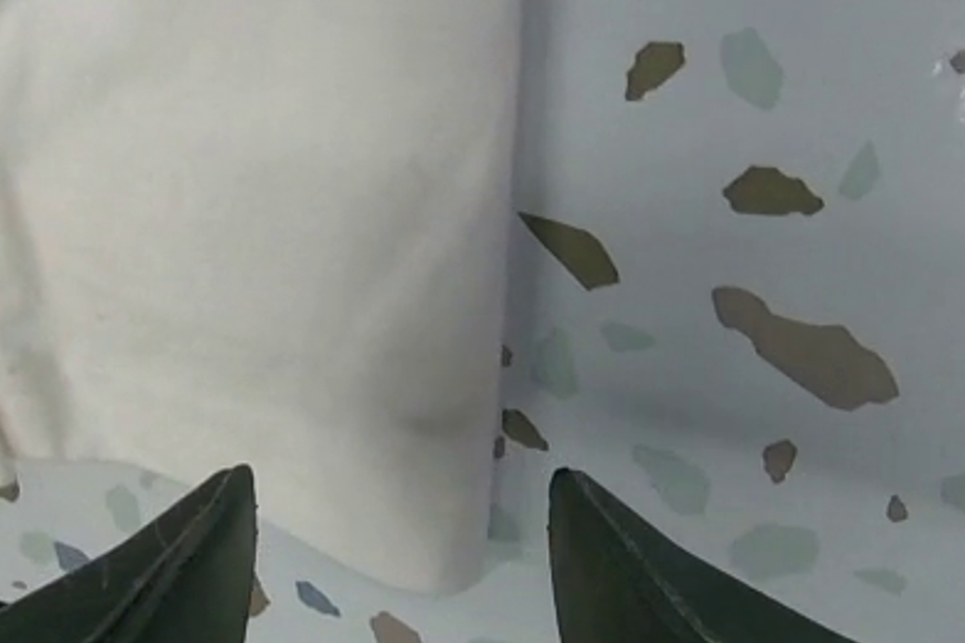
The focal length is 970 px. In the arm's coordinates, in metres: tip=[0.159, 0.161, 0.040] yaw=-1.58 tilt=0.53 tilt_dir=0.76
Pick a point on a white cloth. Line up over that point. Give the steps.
White cloth: at (57, 107)
Spot straight below the gripper: (457, 405)
Offset right in the picture ~ -0.079 m
Offset up in the picture ~ 0.045 m
Picture right, in the arm's axes = (cos(yaw), sin(yaw)) = (cos(-1.58), sin(-1.58)) = (-0.009, -1.000)
Picture up, in the arm's axes = (-sin(yaw), cos(yaw)) = (1.000, -0.009)
Move = offset right * picture right + offset up * picture up = -0.079 * (-0.009, -1.000) + 0.045 * (1.000, -0.009) = (0.046, 0.079) m
Goal = tip + move = (0.159, 0.161) + (0.046, 0.079) = (0.205, 0.240) m
Distance to move = sqrt(0.046**2 + 0.079**2) = 0.091 m
Lined up already (within 0.02 m)? 0.091 >= 0.02, so no
